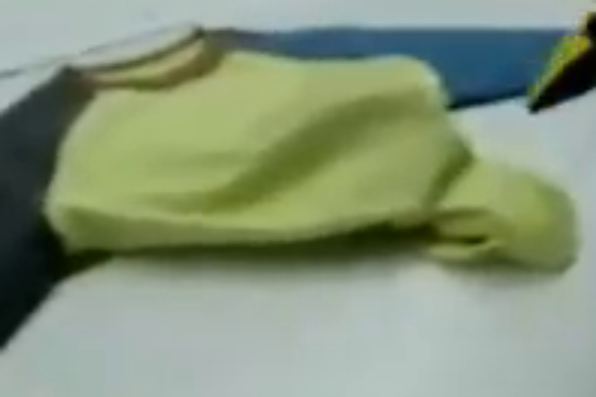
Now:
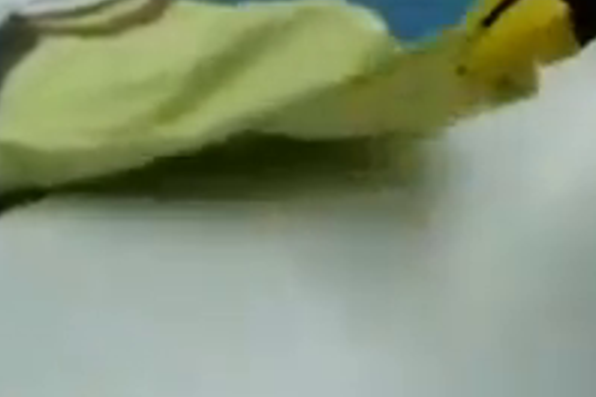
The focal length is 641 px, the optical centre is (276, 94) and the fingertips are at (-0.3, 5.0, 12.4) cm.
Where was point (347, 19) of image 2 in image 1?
[406, 74]
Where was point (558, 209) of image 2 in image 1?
out of view
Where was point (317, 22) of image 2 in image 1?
[377, 78]
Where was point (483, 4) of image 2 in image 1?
[549, 71]
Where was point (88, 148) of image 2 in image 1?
[158, 210]
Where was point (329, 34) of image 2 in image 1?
[389, 90]
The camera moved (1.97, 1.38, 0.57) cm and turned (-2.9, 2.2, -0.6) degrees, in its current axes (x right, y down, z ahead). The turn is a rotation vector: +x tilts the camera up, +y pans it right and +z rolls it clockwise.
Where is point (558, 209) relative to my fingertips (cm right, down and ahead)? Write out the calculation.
Match in image 1: out of view, so can't triangulate
Depth ≈ 30.9 cm
Right of the camera ≈ 14.7 cm
Down from the camera ≈ 6.0 cm
Offset = (right, down, depth) − fingertips = (14.7, 6.0, 30.9) − (-0.3, 5.0, 12.4) = (15.0, 1.0, 18.5) cm
Between the fingers? no
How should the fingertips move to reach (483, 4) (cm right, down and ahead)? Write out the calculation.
Match in image 1: (549, 71)
Lens distortion: too large to triangulate
Depth ≈ 25.7 cm
Right of the camera ≈ 8.6 cm
Down from the camera ≈ -3.8 cm
Offset = (right, down, depth) − fingertips = (8.6, -3.8, 25.7) − (-0.3, 5.0, 12.4) = (8.9, -8.8, 13.3) cm
Between the fingers? no
